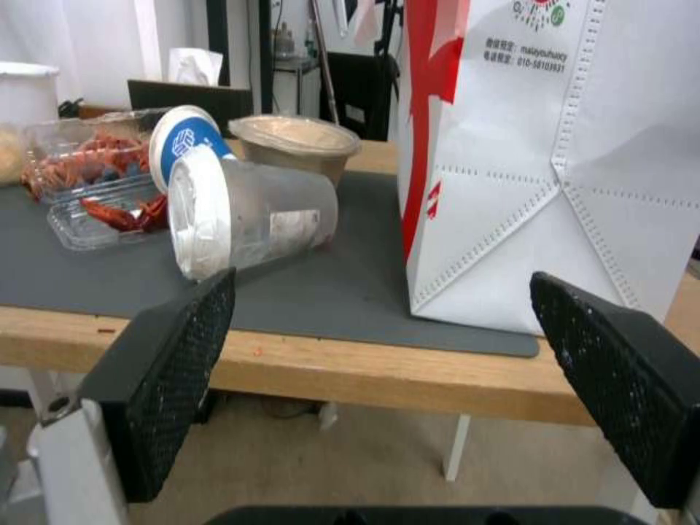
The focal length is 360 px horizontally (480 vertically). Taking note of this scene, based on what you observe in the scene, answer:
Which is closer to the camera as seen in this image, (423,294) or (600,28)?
(600,28)

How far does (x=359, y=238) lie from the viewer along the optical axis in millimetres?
420

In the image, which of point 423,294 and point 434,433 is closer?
point 423,294

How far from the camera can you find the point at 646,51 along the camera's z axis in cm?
21.2

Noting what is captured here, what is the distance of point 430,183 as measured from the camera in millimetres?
261

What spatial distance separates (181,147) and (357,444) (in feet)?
3.180

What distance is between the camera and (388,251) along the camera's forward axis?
1.300 feet

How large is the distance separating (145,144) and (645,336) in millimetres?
588

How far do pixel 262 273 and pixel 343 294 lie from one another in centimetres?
8.4

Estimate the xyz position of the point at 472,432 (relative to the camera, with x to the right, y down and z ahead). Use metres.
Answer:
(0.433, 0.453, 1.253)

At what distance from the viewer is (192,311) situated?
9.4 centimetres

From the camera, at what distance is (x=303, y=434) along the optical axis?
46.18 inches

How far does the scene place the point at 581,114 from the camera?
0.229 m

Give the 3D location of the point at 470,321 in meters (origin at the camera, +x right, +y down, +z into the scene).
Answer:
(0.099, 0.037, 0.290)

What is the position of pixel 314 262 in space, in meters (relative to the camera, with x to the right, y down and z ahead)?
(-0.038, 0.000, 0.368)

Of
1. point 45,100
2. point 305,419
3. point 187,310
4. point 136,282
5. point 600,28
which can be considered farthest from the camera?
point 305,419

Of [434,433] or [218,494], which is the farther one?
[434,433]

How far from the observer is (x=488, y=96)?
0.775ft

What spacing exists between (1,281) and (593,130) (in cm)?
48.2

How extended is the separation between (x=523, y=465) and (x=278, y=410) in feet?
2.756

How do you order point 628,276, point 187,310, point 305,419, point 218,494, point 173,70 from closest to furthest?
point 187,310 < point 628,276 < point 173,70 < point 218,494 < point 305,419

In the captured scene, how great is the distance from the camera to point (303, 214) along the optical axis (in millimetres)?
349

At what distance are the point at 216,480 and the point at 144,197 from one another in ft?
2.643
